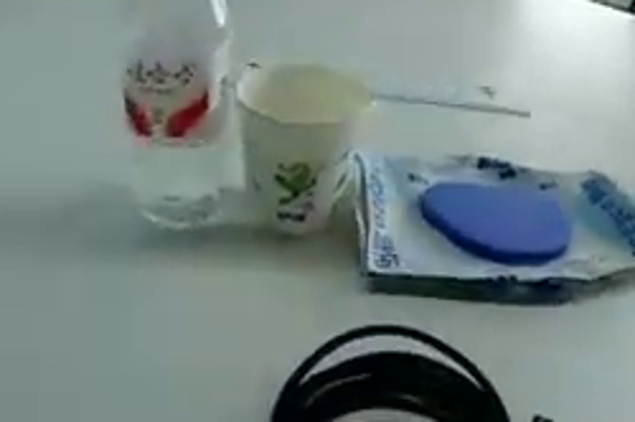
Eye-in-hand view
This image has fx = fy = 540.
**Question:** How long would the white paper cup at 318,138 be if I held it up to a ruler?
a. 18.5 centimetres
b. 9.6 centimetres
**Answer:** b. 9.6 centimetres

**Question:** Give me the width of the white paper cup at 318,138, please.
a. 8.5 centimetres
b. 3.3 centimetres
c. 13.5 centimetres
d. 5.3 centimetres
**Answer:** d. 5.3 centimetres

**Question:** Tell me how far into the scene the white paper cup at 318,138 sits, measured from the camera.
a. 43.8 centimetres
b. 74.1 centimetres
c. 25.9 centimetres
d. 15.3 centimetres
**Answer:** c. 25.9 centimetres

